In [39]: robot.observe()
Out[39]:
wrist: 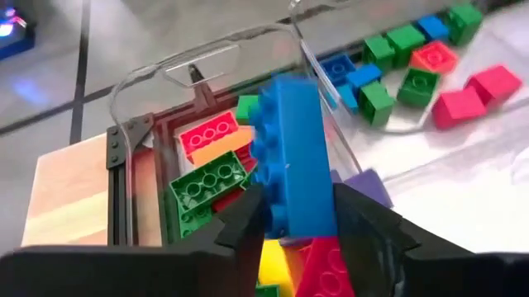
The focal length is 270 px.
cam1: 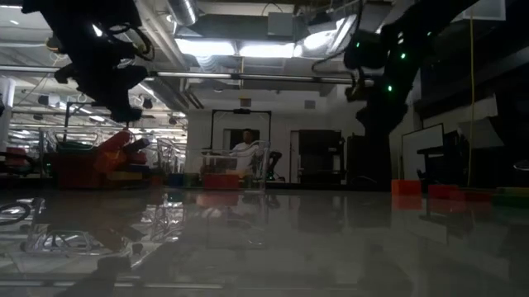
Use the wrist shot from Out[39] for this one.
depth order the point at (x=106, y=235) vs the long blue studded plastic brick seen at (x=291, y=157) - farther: the point at (x=106, y=235)
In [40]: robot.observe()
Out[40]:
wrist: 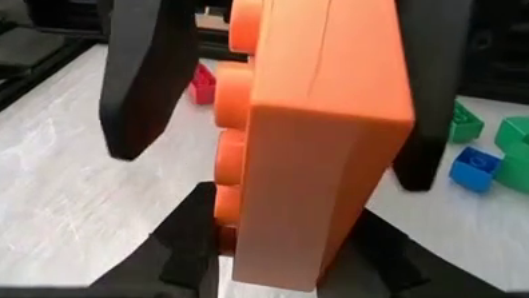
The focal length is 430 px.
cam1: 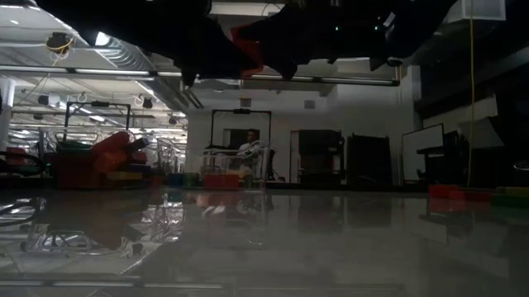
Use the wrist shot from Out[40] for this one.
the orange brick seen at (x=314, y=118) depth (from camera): 5 cm
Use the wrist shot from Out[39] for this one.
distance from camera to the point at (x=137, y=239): 27 cm
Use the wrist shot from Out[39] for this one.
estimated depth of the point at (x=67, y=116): 172 cm
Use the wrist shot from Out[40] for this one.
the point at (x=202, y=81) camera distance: 50 cm
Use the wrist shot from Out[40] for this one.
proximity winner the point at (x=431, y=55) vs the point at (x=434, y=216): the point at (x=431, y=55)
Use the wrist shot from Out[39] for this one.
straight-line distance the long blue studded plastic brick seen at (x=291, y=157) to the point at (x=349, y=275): 4 cm
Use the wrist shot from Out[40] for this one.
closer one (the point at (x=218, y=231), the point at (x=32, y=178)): the point at (x=218, y=231)
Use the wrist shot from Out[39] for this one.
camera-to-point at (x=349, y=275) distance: 9 cm
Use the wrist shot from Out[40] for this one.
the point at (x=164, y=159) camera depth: 41 cm
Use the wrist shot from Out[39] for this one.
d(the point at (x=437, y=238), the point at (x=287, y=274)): 13 cm
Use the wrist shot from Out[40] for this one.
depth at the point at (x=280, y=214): 7 cm
